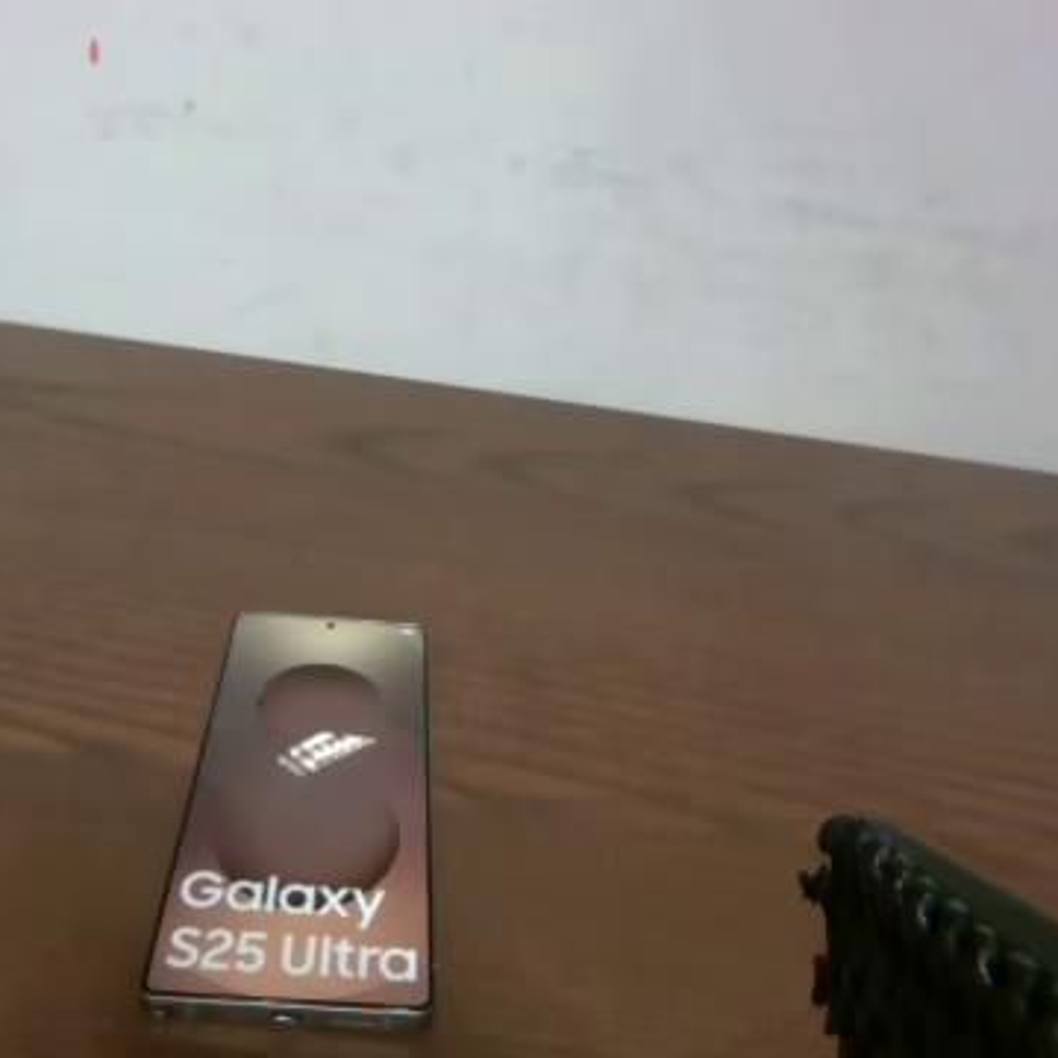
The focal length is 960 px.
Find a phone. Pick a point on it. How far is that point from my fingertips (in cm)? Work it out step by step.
Where the fingertips would meet: at (406, 868), depth ~ 9.5 cm
Phone: at (295, 938), depth ~ 25.7 cm
Ahead = object depth - fingertip depth = 25.7 - 9.5 = 16.2 cm
Right of the fingertips ~ -3.2 cm
Down from the fingertips ~ 7.7 cm
Straight-line distance = sqrt(ahead**2 + right**2 + down**2) = sqrt(16.2**2 + (-3.2)**2 + 7.7**2) = 18.2 cm
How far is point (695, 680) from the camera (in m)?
0.392
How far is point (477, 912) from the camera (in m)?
0.284
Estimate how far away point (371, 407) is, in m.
0.574
